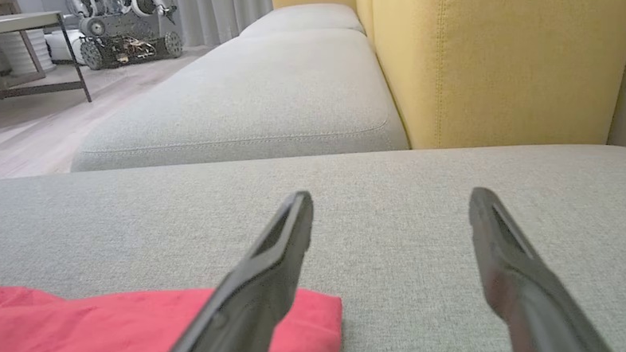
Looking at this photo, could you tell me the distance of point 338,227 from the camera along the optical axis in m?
0.311

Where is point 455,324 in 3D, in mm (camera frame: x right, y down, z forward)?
(81, 86, 216)

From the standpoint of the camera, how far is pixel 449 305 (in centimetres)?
22.9

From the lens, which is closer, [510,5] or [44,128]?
[510,5]

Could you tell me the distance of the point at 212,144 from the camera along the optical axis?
2.158 feet

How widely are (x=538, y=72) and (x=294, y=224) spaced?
54.1 centimetres

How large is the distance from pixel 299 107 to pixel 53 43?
3414mm

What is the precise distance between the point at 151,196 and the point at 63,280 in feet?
0.392

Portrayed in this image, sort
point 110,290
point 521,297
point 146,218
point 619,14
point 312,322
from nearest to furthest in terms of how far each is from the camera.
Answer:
1. point 521,297
2. point 312,322
3. point 110,290
4. point 146,218
5. point 619,14

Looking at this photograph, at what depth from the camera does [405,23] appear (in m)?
0.664

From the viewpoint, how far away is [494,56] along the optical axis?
1.649 feet

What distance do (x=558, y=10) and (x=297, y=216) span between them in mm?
540

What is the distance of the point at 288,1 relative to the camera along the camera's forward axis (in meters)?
2.805

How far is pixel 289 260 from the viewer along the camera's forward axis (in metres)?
0.087

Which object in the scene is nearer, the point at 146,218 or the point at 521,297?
the point at 521,297

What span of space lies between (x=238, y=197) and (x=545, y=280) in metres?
0.328

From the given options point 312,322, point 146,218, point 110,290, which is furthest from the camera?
point 146,218

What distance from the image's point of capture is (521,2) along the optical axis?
1.533ft

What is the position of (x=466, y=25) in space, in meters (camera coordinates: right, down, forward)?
(0.202, -0.202, 0.493)

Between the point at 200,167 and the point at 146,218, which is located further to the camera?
the point at 200,167

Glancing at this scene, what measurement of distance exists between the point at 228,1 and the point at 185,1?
37.1 centimetres

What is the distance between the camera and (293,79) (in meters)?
0.807

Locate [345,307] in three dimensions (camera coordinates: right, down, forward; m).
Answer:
(0.020, 0.080, 0.240)
